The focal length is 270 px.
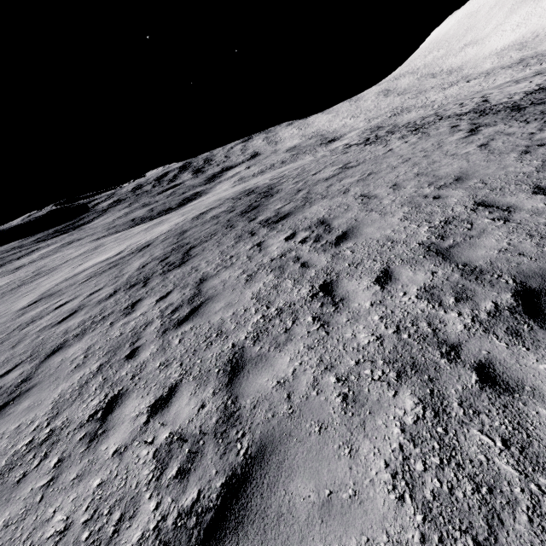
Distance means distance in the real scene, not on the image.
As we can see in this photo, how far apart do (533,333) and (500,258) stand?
1699mm

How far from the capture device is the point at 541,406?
2.40m

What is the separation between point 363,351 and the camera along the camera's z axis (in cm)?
357

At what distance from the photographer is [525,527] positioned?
1834 mm

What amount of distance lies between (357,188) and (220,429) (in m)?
10.0

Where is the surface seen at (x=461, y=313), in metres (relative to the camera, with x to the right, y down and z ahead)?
(2.47, 0.53, 3.57)

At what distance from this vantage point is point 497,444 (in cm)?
227

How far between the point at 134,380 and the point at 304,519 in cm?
362

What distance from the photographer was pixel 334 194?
11.1 m

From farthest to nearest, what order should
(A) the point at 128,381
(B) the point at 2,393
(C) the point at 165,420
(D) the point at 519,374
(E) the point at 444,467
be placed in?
(B) the point at 2,393, (A) the point at 128,381, (C) the point at 165,420, (D) the point at 519,374, (E) the point at 444,467

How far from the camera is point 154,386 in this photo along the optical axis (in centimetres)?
441

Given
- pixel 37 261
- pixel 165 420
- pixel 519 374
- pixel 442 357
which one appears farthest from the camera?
pixel 37 261

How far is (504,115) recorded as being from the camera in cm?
1373

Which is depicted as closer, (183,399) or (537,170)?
(183,399)

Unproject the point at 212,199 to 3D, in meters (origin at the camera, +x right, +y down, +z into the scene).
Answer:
(-6.39, -7.73, 28.59)

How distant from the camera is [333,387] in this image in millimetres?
3252

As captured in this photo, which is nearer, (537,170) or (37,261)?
(537,170)

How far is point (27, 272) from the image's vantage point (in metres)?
23.5

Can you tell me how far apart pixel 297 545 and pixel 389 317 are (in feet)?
9.13

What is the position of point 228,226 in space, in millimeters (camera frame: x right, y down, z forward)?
(-2085, -2165, 12711)

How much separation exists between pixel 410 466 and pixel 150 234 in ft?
64.7

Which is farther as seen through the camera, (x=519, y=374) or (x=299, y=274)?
(x=299, y=274)

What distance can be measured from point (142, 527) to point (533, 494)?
3.30 metres
